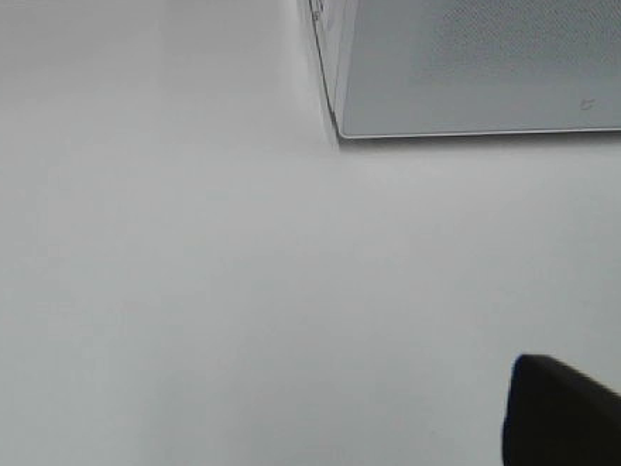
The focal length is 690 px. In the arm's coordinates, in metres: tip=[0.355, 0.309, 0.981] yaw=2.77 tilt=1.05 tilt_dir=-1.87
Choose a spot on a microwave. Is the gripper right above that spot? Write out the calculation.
Microwave: pixel (497, 33)
Spot straight below the gripper: below the picture
Offset right in the picture ≈ 0.155 m
Offset up in the picture ≈ 0.319 m
Picture right, in the arm's axes = (cos(yaw), sin(yaw)) = (cos(2.77), sin(2.77)) = (-0.932, 0.363)
Picture up, in the arm's axes = (-sin(yaw), cos(yaw)) = (-0.363, -0.932)
Move = offset right · picture right + offset up · picture up = 0.155 · (-0.932, 0.363) + 0.319 · (-0.363, -0.932) = (-0.260, -0.241) m
New position = tip + move = (0.355, 0.309) + (-0.260, -0.241) = (0.095, 0.068) m
Distance to move = √((-0.260)² + (-0.241)²) = 0.355 m
Lined up (within 0.02 m)? 0.355 ≥ 0.02, so no
